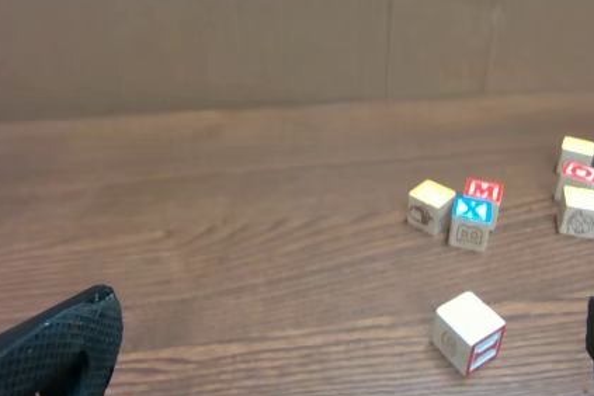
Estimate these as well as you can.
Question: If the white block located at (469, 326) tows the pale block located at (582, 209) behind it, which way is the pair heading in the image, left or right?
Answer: left

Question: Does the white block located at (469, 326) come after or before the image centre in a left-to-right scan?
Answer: after

